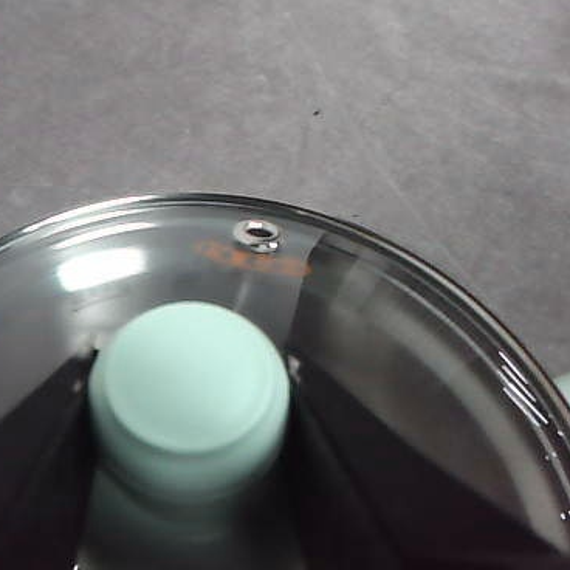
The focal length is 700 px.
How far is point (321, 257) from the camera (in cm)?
17.5
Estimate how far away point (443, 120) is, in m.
0.439
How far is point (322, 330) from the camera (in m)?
0.166
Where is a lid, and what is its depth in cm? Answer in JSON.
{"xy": [364, 321], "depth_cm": 16.6}
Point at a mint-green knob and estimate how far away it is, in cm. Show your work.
Location: (188, 384)
Edge pixels: (175, 304), (205, 499)
Apparent size = √((205 - 175)² + (499 - 304)²) = 197 px
Physical size ≈ 2.9 cm
Distance = focal length × physical size / apparent size = 700 × 2.9 / 197 = 10.3 cm
